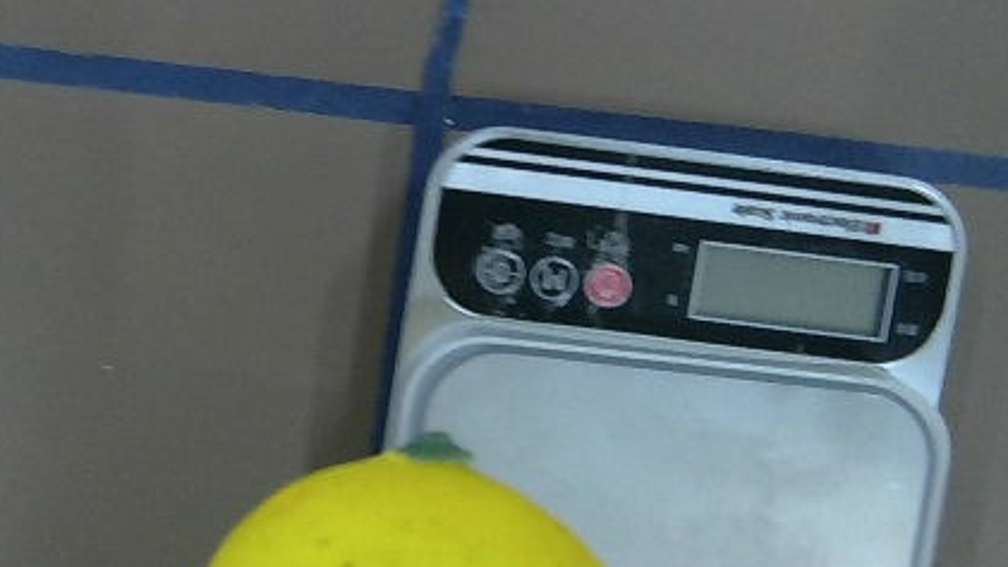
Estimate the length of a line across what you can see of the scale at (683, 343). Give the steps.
True size ≈ 14.8 cm
Opposite edges: (385, 431), (940, 510)
Apparent size = √((940 - 385)² + (510 - 431)²) = 561 px
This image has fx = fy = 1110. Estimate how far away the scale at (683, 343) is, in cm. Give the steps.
Distance = focal length · true size / apparent size = 1110 · 14.8 / 561 = 29.3 cm
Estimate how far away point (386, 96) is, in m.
0.318
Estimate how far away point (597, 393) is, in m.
0.289
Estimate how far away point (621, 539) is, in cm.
29.1
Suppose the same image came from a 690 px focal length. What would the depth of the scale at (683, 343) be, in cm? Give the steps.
Distance = focal length · true size / apparent size = 690 · 14.8 / 561 = 18.2 cm
